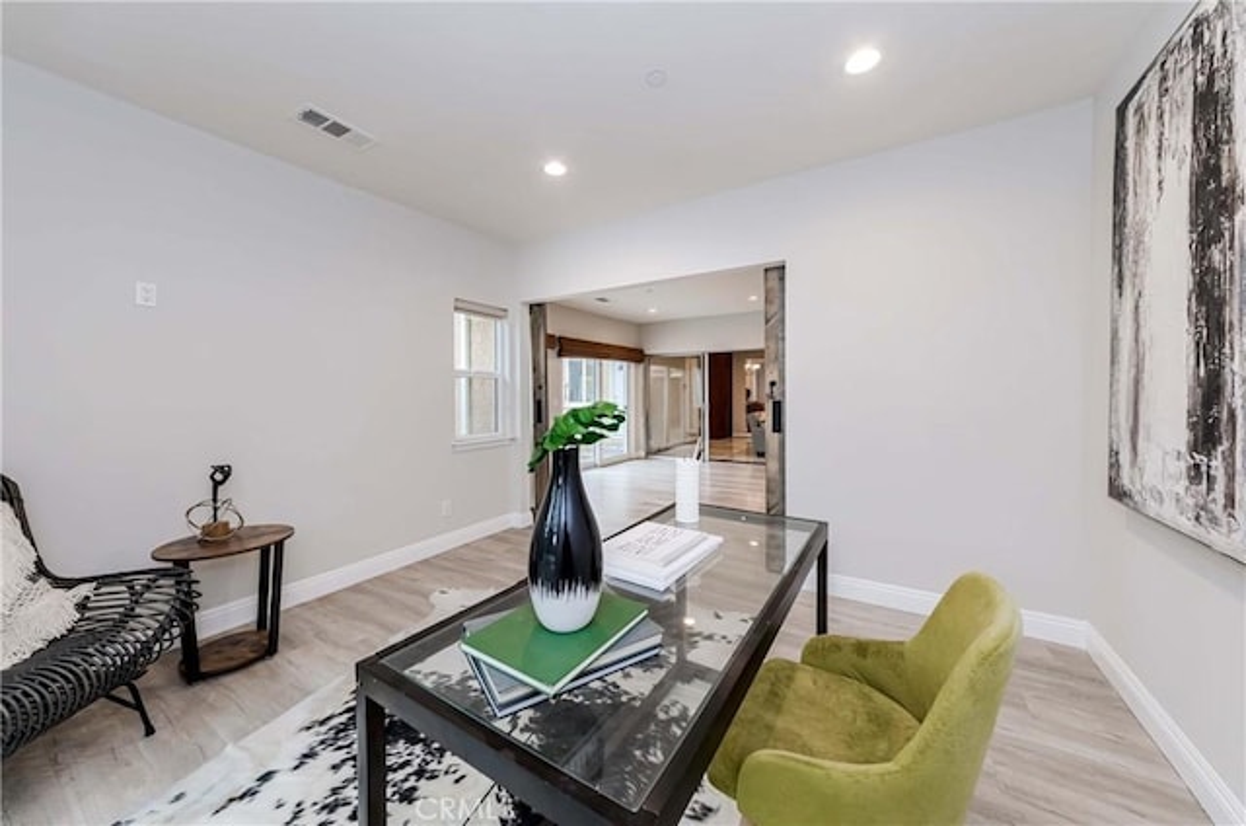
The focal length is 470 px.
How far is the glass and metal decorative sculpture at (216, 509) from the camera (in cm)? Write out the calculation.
Edge pixels: (215, 465), (215, 541)
True span ≈ 39.4 cm
Apparent span = 541 - 465 = 76 px
Distance = focal length * true span / apparent span = 470 * 39.4 / 76 = 243.7 cm
